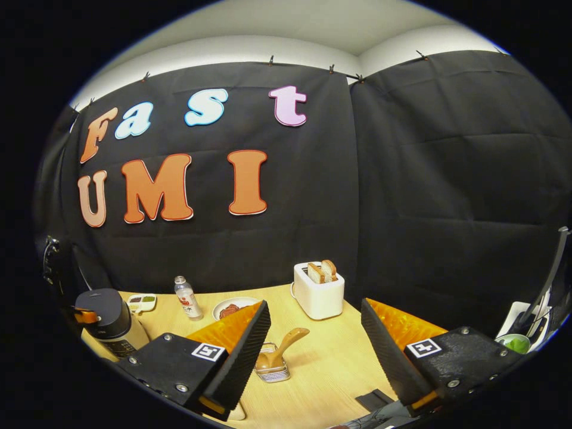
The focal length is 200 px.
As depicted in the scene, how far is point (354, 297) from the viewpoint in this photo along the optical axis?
94.0 centimetres

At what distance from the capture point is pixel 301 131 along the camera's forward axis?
2.623 feet

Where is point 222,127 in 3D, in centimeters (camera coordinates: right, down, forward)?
(-28.1, -41.2, 70.5)

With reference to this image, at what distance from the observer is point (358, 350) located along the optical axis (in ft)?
1.117

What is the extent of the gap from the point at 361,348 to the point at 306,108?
1080 mm

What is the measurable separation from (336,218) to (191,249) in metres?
0.690

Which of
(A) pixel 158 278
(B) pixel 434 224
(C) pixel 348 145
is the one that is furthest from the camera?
(C) pixel 348 145

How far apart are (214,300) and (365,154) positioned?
1057mm

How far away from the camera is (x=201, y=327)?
0.483 m

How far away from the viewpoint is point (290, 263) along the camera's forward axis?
34.17 inches

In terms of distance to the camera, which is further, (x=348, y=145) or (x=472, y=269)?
(x=348, y=145)

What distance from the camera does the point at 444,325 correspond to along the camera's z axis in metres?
0.438

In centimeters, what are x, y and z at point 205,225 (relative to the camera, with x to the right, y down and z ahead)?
(-33.7, 5.0, 74.6)

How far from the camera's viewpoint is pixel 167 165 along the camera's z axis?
65.9 centimetres

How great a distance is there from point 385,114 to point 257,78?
0.677 metres

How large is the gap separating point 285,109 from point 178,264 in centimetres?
92.4

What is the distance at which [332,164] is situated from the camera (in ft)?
2.820

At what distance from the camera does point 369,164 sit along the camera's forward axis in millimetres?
867

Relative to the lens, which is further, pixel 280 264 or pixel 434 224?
pixel 280 264

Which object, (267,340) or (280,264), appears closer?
(267,340)

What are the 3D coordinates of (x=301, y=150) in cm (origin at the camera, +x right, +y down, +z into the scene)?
(6.1, -32.5, 81.2)

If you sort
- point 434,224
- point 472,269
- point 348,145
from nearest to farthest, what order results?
point 472,269
point 434,224
point 348,145

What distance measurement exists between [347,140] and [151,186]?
94.5cm
